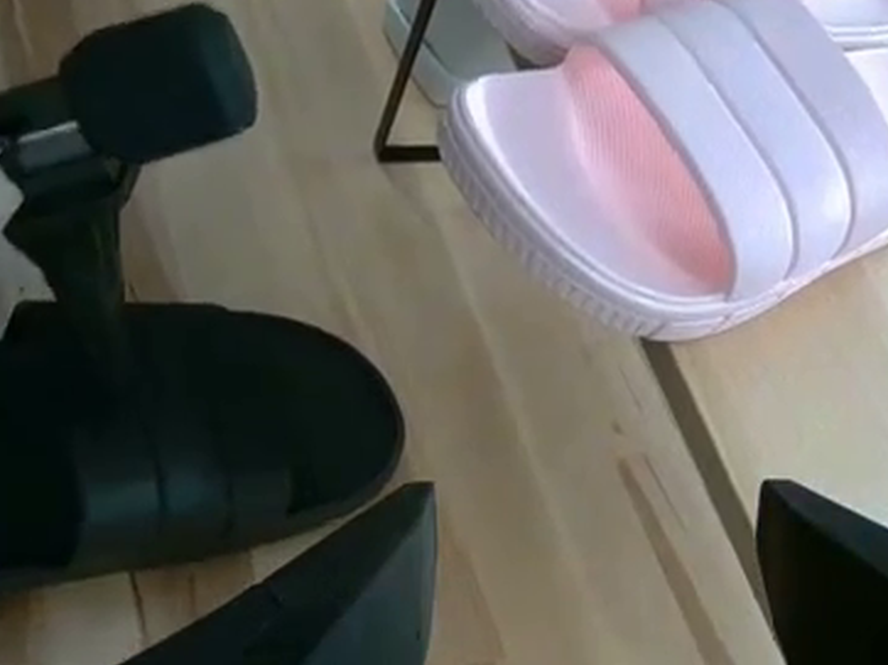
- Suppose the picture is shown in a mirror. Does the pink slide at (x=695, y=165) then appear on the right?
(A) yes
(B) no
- (B)
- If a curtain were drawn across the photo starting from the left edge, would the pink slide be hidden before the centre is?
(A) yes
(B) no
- (B)
